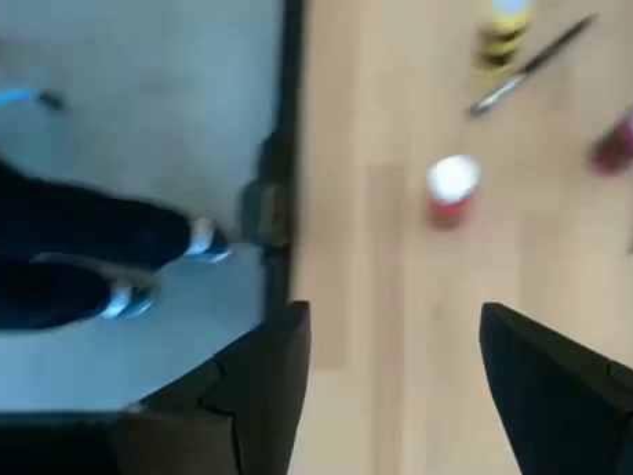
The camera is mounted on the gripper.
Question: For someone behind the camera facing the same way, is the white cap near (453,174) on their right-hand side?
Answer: yes

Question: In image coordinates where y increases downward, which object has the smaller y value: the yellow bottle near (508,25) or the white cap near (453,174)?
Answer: the yellow bottle

